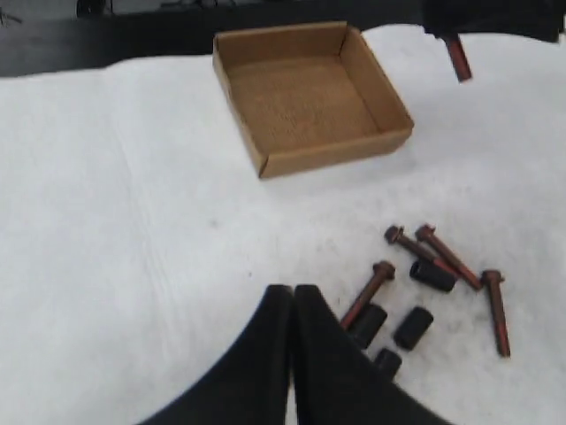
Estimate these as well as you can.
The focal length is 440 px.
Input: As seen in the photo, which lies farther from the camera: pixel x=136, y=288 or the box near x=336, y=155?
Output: The box near x=336, y=155
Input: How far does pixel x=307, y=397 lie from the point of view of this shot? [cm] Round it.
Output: 8 cm
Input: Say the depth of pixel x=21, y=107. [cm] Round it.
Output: 38 cm
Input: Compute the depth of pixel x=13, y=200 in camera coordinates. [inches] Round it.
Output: 13 in
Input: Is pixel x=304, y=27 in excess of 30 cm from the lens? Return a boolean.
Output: True
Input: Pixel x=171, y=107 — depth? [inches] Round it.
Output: 16 in
